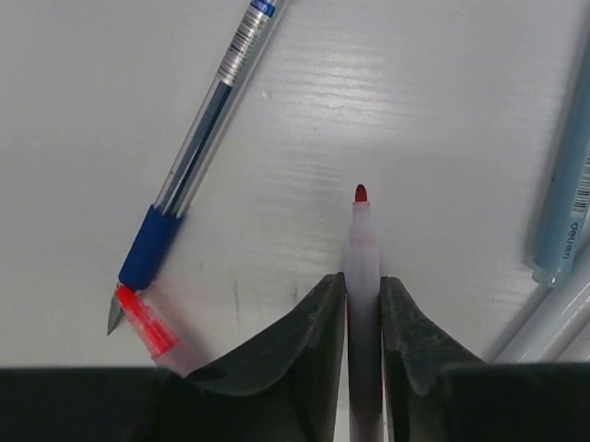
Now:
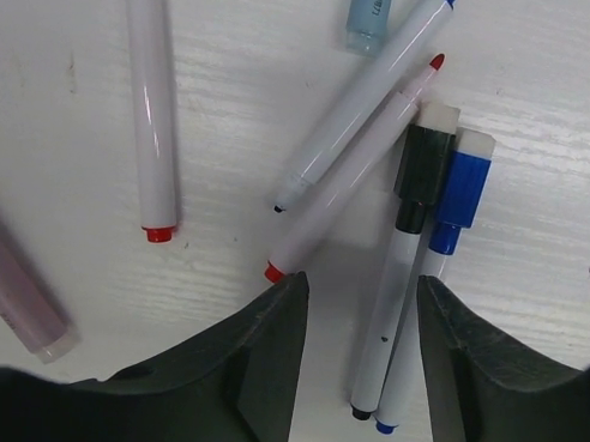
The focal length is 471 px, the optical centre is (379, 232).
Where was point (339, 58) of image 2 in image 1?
[525, 281]
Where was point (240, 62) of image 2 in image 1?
[433, 287]
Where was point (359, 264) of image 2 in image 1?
out of view
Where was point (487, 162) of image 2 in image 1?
out of view
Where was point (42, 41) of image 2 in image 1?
[273, 280]
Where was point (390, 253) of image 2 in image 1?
out of view
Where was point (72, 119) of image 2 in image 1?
hidden
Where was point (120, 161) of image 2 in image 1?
hidden
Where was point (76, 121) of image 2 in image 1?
hidden
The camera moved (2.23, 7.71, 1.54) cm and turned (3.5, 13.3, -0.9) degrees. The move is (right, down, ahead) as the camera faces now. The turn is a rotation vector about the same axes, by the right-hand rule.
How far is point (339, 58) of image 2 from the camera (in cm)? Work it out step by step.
Match in image 1: (525, 281)
Lens distortion: small
Without the rotation = (525, 281) rotated by (-3.5, -13.3, 0.9) degrees = (411, 309)
Disparity in y = 309 - 58 = 251 px
Pixels from centre = 309 - 232 = 77 px
Depth = (focal length * move down - pixels from centre * move ahead) / disparity = (471 * 7.71 - 77 * 1.54) / 251 = (3631.41 - 118.58) / 251 = 3512.83 / 251 = 14.0 cm
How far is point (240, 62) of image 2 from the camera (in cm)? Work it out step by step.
Match in image 1: (433, 287)
Lens distortion: small
Without the rotation = (433, 287) rotated by (-3.5, -13.3, 0.9) degrees = (322, 317)
Disparity in y = 317 - 62 = 255 px
Pixels from centre = 317 - 232 = 85 px
Depth = (focal length * move down - pixels from centre * move ahead) / disparity = (471 * 7.71 - 85 * 1.54) / 255 = (3631.41 - 130.9) / 255 = 3500.51 / 255 = 13.7 cm
